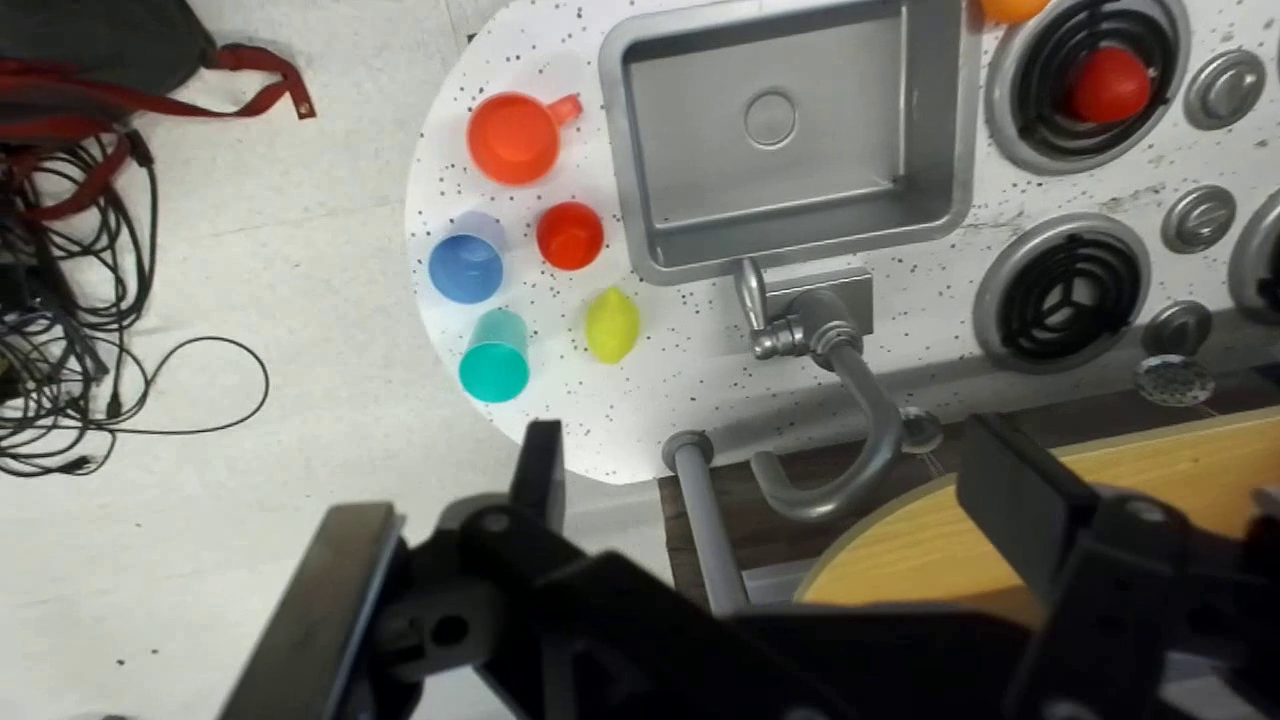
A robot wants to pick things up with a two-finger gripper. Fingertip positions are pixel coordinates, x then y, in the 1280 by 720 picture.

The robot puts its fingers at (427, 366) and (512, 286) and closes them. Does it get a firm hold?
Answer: No

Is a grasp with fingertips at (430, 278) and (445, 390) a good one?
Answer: No

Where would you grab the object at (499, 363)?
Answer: [[450, 344], [545, 367]]

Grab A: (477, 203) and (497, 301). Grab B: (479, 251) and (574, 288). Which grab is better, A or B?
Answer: A

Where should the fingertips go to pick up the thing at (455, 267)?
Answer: [[423, 232], [519, 277]]

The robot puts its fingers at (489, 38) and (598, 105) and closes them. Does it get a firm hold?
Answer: No

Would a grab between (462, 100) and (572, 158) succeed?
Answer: Yes

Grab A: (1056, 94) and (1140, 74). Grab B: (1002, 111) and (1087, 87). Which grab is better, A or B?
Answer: A

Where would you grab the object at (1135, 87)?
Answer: [[1046, 104], [1150, 67]]

